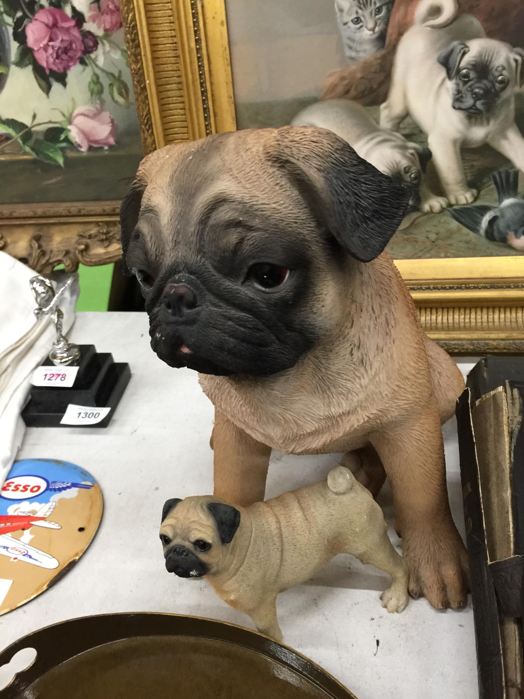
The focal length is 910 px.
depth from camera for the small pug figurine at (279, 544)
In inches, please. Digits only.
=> 22.5
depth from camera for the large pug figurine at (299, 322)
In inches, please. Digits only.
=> 19.6
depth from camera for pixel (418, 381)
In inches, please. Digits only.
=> 22.3
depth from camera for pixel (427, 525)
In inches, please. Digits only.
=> 24.6
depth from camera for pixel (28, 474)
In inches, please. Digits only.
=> 31.0
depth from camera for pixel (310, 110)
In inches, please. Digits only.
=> 32.7
